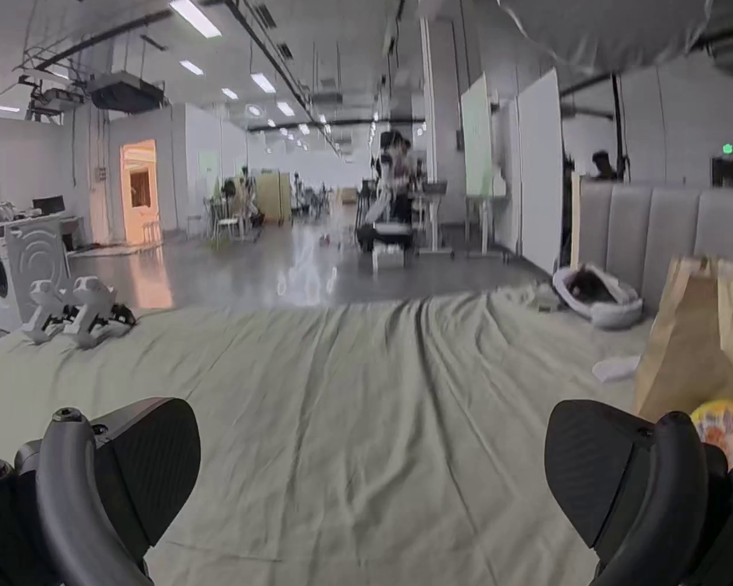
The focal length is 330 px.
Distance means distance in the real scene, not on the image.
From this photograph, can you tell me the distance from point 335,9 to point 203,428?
749.0cm

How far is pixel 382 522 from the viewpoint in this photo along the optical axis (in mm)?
312

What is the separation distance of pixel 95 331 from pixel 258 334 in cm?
53.8

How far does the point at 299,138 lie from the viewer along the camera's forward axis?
6.711m

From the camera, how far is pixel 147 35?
14.023ft

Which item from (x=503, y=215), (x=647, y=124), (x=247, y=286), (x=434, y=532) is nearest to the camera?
(x=434, y=532)

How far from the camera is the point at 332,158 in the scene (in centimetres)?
675.5

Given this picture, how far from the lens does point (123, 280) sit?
3.600 m

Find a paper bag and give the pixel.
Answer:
(711, 335)

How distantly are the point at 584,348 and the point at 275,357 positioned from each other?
66.1cm

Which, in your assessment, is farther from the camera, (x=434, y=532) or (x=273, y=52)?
(x=273, y=52)

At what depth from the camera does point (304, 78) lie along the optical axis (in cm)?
653.9

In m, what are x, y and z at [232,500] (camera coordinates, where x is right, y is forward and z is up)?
(-0.159, 0.331, -0.253)

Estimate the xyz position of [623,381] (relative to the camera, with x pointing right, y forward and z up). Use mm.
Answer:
(464, 477, -177)

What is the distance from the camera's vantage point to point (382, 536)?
0.294 m

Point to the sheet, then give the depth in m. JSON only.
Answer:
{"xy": [372, 465], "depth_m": 0.399}

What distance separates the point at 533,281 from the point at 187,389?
9.194ft

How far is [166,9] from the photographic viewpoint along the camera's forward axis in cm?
299.0

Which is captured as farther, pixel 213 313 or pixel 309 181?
pixel 309 181
